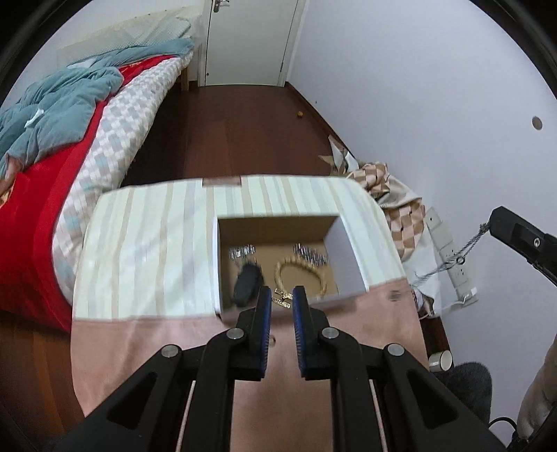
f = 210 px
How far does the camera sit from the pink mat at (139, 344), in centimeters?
20.6 centimeters.
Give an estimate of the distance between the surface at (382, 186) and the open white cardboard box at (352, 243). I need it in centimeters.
59.4 centimeters.
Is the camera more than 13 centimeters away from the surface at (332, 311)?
Yes.
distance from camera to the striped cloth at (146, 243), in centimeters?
28.6 centimeters.
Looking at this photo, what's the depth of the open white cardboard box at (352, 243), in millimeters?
274 millimeters.
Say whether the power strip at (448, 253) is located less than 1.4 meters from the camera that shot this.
Yes.
